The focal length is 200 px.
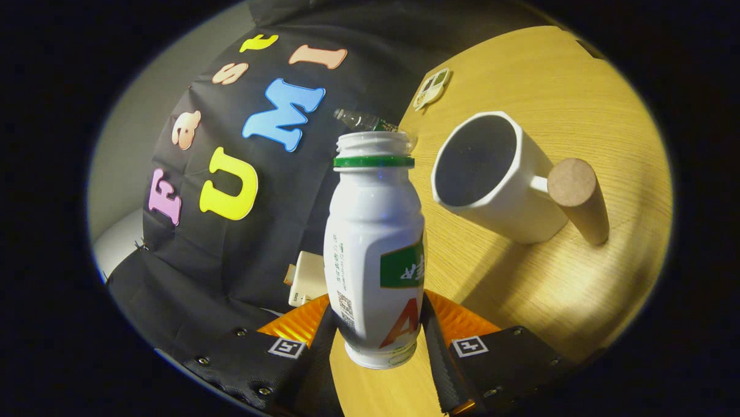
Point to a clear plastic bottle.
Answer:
[360,119]

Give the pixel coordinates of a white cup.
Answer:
(494, 176)

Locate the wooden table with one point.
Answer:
[573, 108]

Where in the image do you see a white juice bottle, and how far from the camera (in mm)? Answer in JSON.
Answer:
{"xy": [377, 249], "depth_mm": 82}

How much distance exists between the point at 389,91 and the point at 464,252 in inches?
35.18

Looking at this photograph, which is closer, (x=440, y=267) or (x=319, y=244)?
(x=440, y=267)

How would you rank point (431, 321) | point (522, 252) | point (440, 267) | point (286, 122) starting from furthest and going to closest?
1. point (286, 122)
2. point (440, 267)
3. point (522, 252)
4. point (431, 321)

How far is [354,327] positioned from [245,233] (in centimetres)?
84.0

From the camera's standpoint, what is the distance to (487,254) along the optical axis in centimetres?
16.7

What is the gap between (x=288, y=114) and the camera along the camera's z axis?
27.62 inches

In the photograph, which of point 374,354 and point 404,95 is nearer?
point 374,354

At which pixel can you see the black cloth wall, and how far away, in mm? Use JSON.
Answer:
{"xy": [230, 256], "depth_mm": 723}

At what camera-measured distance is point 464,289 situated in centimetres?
17.2

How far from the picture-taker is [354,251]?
8.3cm

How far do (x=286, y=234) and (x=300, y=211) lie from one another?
131mm

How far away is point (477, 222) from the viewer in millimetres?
106

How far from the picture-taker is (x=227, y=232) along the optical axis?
0.710 metres

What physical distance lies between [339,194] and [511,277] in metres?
0.161

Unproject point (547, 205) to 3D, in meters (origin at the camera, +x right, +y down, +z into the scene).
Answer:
(0.103, -0.002, 0.080)

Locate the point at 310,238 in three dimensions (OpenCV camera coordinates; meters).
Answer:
(-0.254, 0.148, 0.811)

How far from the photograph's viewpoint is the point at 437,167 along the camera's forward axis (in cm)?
13.8

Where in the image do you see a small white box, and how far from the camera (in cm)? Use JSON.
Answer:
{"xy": [307, 279], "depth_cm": 47.2}

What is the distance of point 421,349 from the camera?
17.5cm
